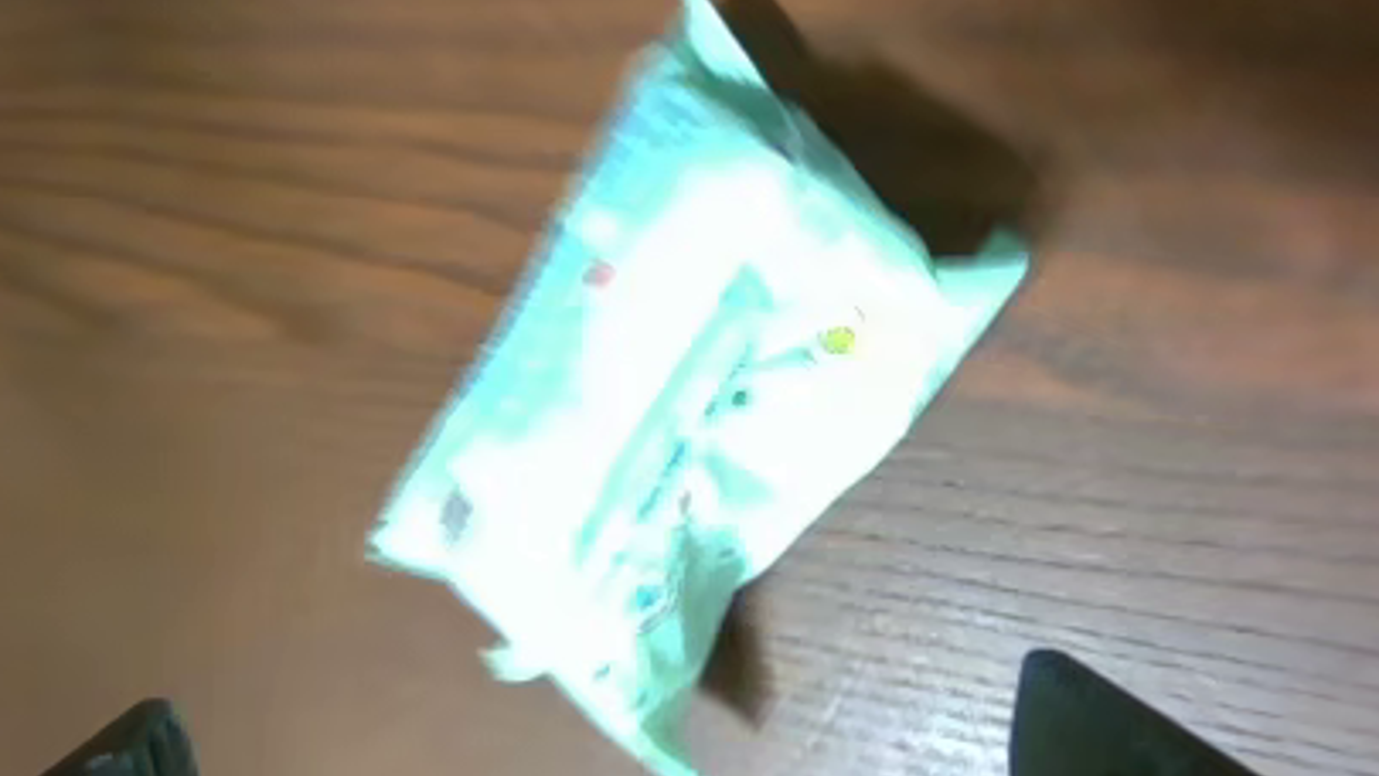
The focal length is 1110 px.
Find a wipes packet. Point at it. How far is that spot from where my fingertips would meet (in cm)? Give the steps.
Where the fingertips would meet: pixel (570, 775), depth ≈ 9.5 cm
Wipes packet: pixel (730, 342), depth ≈ 17.3 cm
Ahead = object depth − fingertip depth = 17.3 − 9.5 = 7.8 cm
Right of the fingertips ≈ 2.5 cm
Down from the fingertips ≈ -3.9 cm
Distance = √(ahead² + right² + down²) = √(7.8² + 2.5² + (-3.9)²) = 9.1 cm
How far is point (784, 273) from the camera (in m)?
0.167
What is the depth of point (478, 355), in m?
0.237
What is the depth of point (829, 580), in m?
0.198
